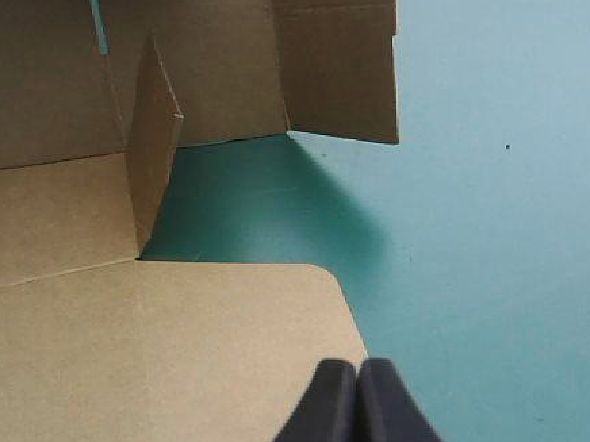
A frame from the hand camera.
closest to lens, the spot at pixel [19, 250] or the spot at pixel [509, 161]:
spot at pixel [19, 250]
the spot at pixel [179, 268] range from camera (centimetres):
35.5
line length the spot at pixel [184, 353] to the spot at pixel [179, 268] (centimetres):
5.6
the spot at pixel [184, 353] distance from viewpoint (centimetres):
31.4
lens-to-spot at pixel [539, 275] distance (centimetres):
35.0
